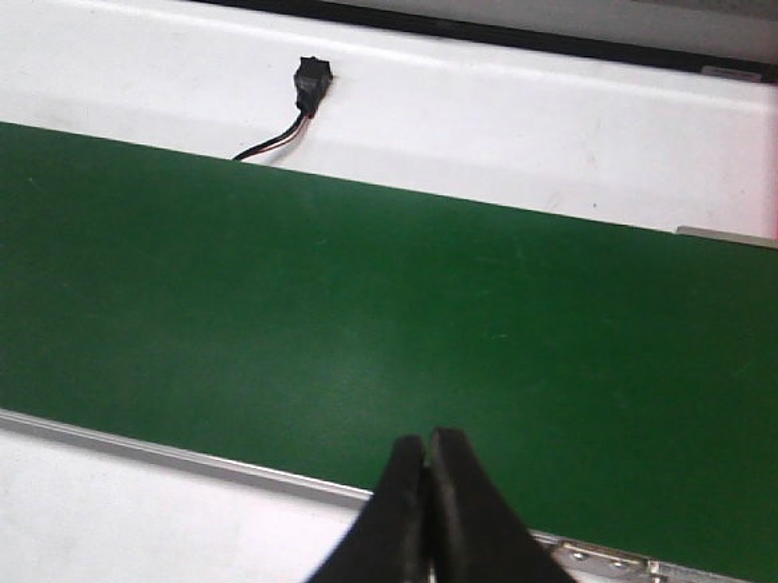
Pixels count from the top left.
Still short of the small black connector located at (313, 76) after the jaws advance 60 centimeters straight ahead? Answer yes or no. No
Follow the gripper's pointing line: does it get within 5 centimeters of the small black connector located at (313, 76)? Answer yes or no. No
